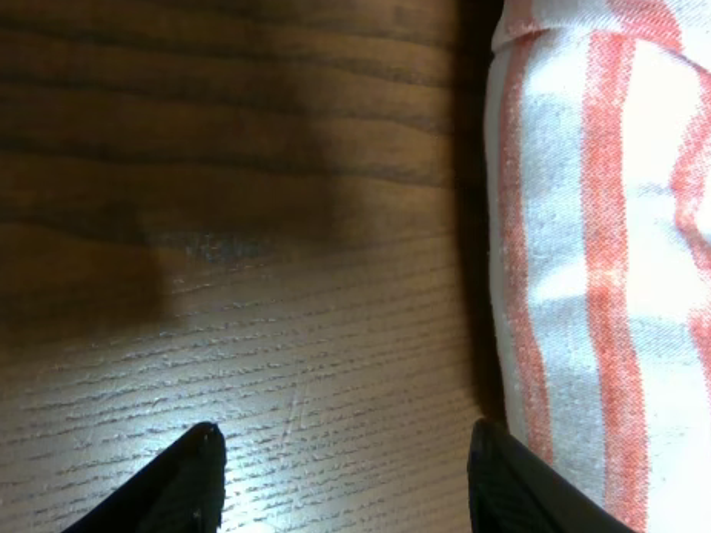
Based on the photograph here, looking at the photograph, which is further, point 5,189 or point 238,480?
point 238,480

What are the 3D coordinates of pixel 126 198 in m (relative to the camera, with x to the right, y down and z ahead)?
(-0.052, -0.015, 0.111)

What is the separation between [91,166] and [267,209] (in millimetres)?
41

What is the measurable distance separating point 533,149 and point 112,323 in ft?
0.364

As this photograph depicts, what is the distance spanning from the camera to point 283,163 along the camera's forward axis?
12.5cm

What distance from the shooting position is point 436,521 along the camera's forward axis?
16.4cm

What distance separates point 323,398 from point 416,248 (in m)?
0.050

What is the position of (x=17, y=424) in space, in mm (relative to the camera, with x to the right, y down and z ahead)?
(-76, 36, 108)

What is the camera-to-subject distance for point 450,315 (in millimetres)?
153

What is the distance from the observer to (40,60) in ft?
0.328

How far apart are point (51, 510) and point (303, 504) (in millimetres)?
64

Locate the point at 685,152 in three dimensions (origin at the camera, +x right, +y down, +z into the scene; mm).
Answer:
(90, -31, 138)

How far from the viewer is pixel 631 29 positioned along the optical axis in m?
0.125

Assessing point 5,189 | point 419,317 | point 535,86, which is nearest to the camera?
point 5,189

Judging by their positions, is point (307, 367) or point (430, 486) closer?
point (307, 367)

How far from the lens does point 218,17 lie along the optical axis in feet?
0.371

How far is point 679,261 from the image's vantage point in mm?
137

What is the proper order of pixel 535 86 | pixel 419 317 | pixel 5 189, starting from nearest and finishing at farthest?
pixel 5 189
pixel 535 86
pixel 419 317

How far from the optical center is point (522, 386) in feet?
0.458

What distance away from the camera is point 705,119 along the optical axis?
5.41 inches

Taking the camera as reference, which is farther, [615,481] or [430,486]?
[430,486]

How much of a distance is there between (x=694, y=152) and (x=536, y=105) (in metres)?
0.051

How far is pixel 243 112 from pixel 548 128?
7.6cm
